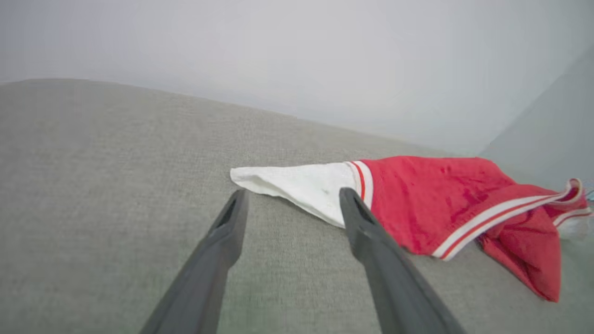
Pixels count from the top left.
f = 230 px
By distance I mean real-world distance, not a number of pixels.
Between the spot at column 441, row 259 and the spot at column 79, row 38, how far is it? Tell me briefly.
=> About 0.577 m apart.
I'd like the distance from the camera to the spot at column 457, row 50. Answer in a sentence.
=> I'd say 0.414 m.
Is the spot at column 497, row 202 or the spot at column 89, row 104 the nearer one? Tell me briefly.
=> The spot at column 497, row 202.
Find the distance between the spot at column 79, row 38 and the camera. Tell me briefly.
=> 0.344 m from the camera.
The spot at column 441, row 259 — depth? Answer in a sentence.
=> It's 0.220 m away.
